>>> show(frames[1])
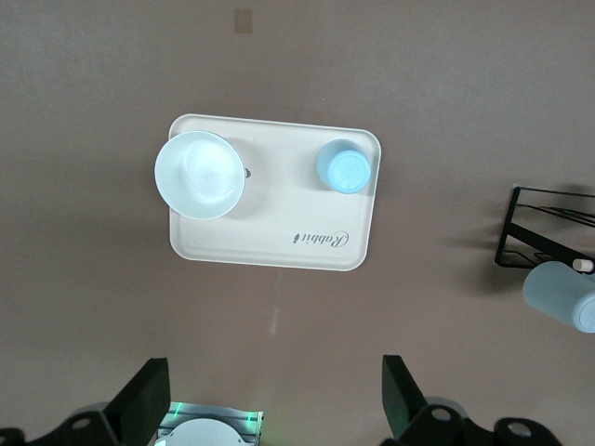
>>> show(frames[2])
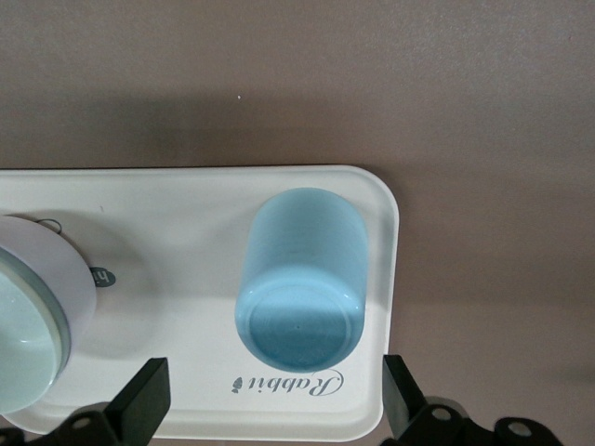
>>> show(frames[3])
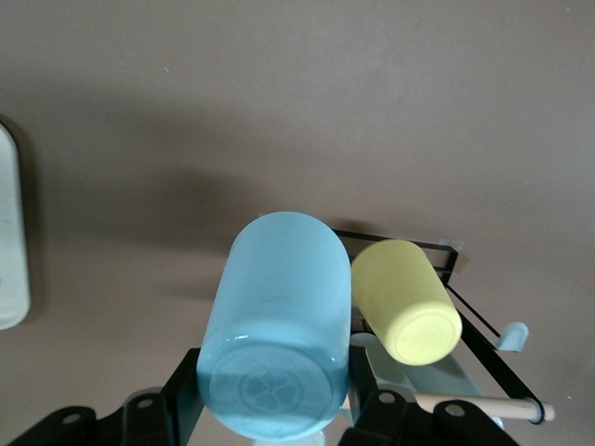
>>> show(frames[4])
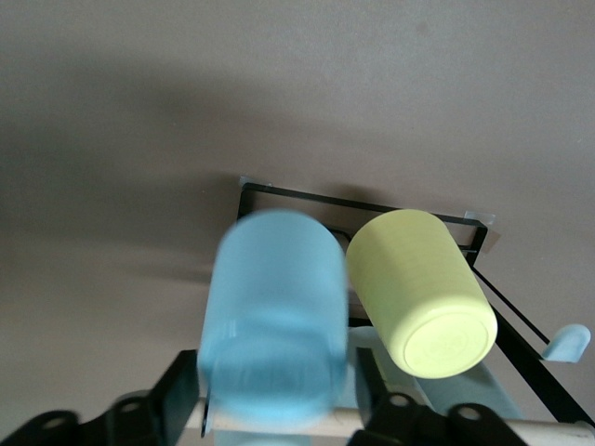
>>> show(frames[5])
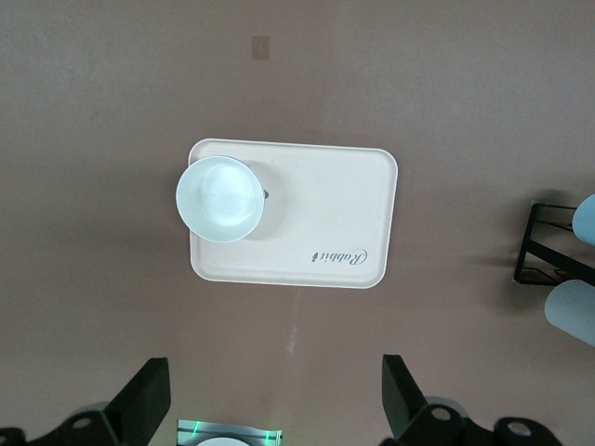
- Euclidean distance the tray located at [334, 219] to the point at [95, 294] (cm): 40.9
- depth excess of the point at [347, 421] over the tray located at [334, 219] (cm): 10.0
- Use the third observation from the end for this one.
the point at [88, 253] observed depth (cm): 36.6
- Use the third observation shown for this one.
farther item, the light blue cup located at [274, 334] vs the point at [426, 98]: point at [426, 98]
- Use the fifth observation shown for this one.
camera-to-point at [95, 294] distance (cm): 58.5
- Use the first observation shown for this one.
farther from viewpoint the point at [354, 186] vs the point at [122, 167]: point at [122, 167]
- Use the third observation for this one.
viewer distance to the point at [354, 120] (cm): 35.5
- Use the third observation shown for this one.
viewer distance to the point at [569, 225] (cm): 44.0
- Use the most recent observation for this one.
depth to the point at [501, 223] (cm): 55.9
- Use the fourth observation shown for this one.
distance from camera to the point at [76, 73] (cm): 26.1
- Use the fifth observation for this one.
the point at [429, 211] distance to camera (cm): 55.4
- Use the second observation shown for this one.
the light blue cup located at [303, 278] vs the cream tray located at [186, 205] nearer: light blue cup
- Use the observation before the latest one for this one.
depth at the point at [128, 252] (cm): 32.5
